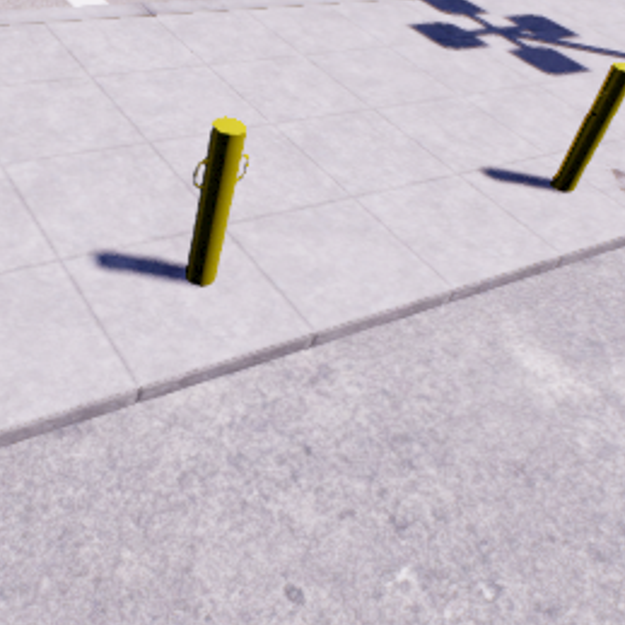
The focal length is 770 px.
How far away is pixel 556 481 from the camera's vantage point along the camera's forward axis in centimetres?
495

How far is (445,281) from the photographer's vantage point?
5979 mm

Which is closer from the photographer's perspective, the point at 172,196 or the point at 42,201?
the point at 42,201

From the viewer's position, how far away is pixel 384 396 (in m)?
5.12

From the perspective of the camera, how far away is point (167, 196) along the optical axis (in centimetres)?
594

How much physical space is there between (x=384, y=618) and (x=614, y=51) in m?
9.22

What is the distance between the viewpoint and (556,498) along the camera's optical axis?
4854mm

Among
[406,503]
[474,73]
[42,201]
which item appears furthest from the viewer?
[474,73]

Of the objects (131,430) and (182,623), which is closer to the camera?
(182,623)

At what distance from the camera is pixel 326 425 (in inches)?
189

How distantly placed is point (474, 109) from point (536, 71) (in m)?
1.76

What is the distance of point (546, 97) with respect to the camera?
9.12m

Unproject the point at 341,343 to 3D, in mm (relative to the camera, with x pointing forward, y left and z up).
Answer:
(5392, -161, -205)

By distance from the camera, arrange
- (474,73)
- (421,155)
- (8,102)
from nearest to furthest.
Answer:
1. (8,102)
2. (421,155)
3. (474,73)

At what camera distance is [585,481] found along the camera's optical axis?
16.5 feet

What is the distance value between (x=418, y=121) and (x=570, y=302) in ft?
8.43

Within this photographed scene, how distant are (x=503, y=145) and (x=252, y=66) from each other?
2.68m

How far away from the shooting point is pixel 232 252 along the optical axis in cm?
562

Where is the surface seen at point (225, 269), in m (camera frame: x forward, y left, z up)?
(5.45, 0.65, 0.32)

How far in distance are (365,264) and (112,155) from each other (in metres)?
2.26

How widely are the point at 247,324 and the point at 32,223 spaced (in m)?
1.74

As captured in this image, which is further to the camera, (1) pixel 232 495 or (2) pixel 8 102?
(2) pixel 8 102

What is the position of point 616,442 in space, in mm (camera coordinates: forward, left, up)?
(5346, -1905, -826)
